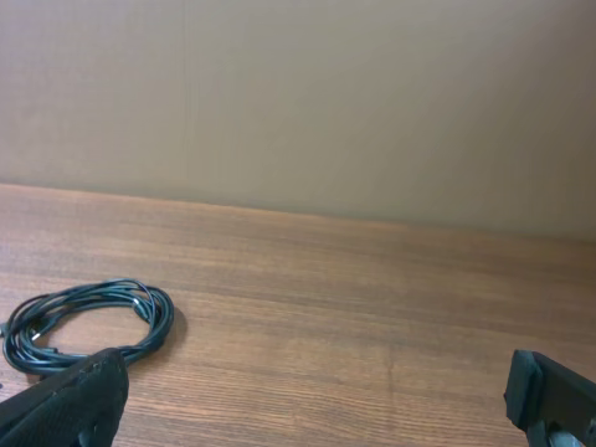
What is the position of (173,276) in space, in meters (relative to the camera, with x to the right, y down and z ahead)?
(-0.139, 0.059, 0.460)

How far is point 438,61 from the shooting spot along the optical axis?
1.776 feet

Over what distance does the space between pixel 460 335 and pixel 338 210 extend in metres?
0.303

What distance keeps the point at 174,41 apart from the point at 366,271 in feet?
1.338

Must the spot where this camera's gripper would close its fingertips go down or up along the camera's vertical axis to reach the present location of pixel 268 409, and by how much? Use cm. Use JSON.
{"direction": "down", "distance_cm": 10.7}

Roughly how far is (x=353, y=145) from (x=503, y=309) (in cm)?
30.7

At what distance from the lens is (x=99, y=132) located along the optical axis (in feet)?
2.067

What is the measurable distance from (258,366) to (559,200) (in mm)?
540

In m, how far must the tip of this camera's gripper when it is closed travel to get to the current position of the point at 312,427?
0.230

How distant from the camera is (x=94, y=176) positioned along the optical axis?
0.664m

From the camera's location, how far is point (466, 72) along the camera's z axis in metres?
0.544

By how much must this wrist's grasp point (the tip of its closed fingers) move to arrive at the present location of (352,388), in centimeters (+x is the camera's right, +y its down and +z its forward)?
(3.9, 10.1, 23.5)

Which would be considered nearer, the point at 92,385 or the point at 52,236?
the point at 92,385

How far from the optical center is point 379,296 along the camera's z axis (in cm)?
45.1

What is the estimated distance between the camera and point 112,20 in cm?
56.0

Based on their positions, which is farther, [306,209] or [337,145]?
[306,209]

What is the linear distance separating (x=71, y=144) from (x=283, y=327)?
47.5cm

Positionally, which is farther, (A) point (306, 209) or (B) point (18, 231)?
(A) point (306, 209)

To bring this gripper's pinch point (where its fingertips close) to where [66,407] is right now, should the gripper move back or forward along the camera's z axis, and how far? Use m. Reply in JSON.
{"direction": "back", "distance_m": 0.019}

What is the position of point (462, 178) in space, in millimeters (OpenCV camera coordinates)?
(255, -70, 608)

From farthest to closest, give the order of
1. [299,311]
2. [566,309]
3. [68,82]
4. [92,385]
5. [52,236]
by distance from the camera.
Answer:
[68,82] → [52,236] → [566,309] → [299,311] → [92,385]

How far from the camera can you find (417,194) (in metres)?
0.625

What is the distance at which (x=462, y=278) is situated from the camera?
19.39 inches

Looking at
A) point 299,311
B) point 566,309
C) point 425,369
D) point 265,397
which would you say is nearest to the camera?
point 265,397

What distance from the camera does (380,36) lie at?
536 millimetres

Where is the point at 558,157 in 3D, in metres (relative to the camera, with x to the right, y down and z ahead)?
(0.393, -0.100, 0.580)

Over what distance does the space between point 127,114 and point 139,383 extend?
0.429 m
